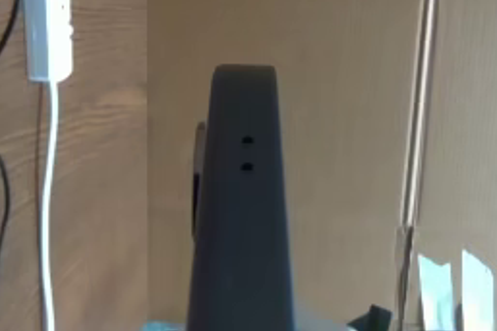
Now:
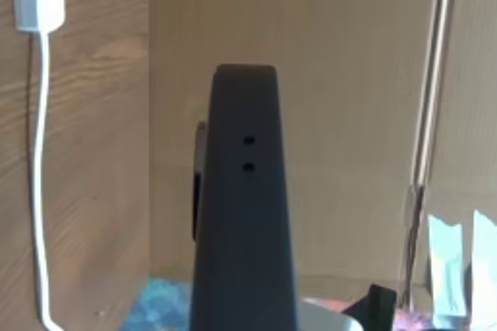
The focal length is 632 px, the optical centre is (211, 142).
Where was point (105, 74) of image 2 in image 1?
[107, 121]
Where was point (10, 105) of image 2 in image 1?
[22, 149]
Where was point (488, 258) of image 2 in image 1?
[477, 296]
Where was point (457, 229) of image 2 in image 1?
[446, 268]
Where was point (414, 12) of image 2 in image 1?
[398, 61]
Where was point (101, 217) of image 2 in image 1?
[103, 258]
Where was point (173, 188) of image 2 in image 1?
[170, 231]
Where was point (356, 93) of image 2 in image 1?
[346, 138]
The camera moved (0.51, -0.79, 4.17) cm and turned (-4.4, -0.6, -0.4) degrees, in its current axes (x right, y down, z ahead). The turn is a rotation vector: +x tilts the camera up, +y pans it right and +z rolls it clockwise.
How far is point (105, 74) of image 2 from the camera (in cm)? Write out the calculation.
In image 1: (107, 121)
Lens distortion: small
Without the rotation = (107, 121) rotated by (4.4, 0.6, 0.4) degrees = (114, 72)
Shift in x = 114 − 105 = 9 px, too small to triangulate
Depth ≈ 80.3 cm
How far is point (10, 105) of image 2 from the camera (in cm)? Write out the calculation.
In image 1: (22, 149)
Lens distortion: small
Without the rotation = (22, 149) rotated by (4.4, 0.6, 0.4) degrees = (29, 99)
Shift in x = 29 − 10 = 19 px
Pixels from centre = 29 − 211 = -182 px
Depth = (focal length × move right − pixels from centre × move ahead) ÷ shift = (632 × 0.51 − (-182) × 4.17) ÷ 19 = (322.32 − (-758.94)) ÷ 19 = 1081.26 ÷ 19 = 56.9 cm
